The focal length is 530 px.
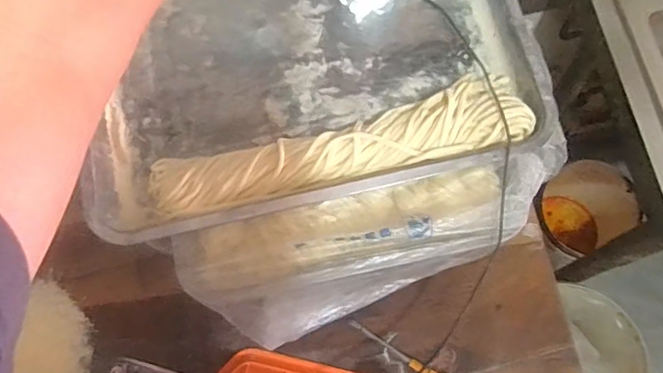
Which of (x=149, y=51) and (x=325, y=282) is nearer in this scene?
(x=325, y=282)

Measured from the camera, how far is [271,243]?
509mm

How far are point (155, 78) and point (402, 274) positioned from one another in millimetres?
324

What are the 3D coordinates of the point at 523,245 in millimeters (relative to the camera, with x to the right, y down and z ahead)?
(205, 63, 547)

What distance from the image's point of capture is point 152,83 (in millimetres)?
565

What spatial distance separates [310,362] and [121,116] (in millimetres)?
310

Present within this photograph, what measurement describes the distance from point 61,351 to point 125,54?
0.438m

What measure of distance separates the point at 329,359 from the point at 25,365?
0.309m

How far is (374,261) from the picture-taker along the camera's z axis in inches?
19.02

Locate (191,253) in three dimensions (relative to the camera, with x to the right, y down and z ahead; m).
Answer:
(-0.131, 0.064, 0.508)

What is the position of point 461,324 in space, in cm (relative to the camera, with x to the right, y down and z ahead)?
(13.5, 14.3, 53.0)

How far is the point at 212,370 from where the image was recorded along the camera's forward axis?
1.744 feet

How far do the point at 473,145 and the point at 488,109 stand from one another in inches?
1.57

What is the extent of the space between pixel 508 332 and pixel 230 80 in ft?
1.257

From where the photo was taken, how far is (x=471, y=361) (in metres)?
0.519

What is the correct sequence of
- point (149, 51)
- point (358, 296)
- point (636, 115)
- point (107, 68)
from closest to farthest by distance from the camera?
point (107, 68)
point (358, 296)
point (149, 51)
point (636, 115)

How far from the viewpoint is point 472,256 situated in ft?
1.572

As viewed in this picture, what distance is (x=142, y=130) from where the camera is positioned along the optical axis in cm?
54.9

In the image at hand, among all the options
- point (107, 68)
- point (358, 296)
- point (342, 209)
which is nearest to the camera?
point (107, 68)

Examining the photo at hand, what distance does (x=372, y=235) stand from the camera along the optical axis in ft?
1.581

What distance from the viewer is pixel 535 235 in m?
0.558

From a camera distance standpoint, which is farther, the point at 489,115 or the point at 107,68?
the point at 489,115

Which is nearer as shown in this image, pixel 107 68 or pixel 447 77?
pixel 107 68
